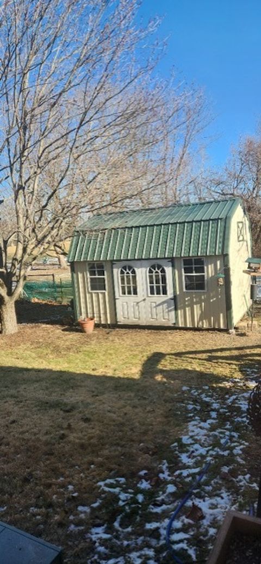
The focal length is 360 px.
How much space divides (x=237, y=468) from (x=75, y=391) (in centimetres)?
344

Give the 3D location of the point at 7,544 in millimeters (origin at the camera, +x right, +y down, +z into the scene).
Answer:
(-788, 1690, 2316)

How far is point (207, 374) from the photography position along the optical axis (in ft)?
23.5

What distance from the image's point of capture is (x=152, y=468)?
411cm

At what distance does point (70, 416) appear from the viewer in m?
5.59

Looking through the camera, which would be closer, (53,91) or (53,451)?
(53,451)

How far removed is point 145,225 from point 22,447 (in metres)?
8.01

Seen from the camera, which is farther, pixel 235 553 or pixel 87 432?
pixel 87 432

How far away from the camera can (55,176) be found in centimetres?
1180

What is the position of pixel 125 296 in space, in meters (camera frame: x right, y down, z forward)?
(-0.17, 0.48, 11.53)

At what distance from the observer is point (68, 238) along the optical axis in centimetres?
1262

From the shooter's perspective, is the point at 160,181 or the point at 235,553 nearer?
the point at 235,553

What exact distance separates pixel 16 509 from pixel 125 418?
2.15 m

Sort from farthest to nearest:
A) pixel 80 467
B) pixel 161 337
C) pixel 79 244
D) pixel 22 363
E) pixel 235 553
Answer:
pixel 79 244, pixel 161 337, pixel 22 363, pixel 80 467, pixel 235 553

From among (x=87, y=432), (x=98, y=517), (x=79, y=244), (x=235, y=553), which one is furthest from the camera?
(x=79, y=244)

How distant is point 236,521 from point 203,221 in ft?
29.3

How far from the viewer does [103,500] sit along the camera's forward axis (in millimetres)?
3617

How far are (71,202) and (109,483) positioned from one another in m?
7.73

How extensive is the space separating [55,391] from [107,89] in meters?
7.42

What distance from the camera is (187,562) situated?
2824 millimetres

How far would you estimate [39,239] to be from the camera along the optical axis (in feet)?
34.9

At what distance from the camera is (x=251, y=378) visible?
6.76m

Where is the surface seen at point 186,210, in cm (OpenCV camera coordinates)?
(181, -230, 1158)
